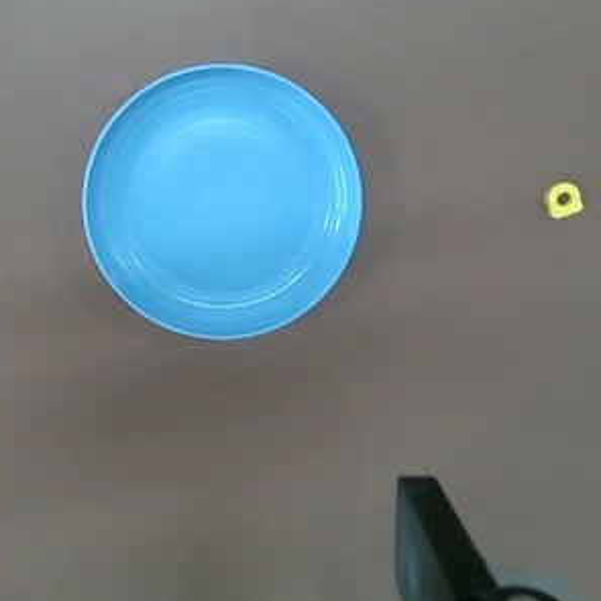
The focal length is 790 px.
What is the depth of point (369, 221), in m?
0.587
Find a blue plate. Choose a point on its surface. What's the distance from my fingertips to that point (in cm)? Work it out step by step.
Where the fingertips would meet: pixel (166, 495), depth ≈ 16.4 cm
Blue plate: pixel (221, 186), depth ≈ 57.3 cm
Ahead = object depth - fingertip depth = 57.3 - 16.4 = 40.9 cm
Right of the fingertips ≈ 1.4 cm
Down from the fingertips ≈ -7.0 cm
Total distance = sqrt(ahead^2 + right^2 + down^2) = sqrt(40.9^2 + 1.4^2 + (-7.0)^2) = 41.5 cm
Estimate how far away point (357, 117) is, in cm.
57.6
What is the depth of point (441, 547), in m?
0.122
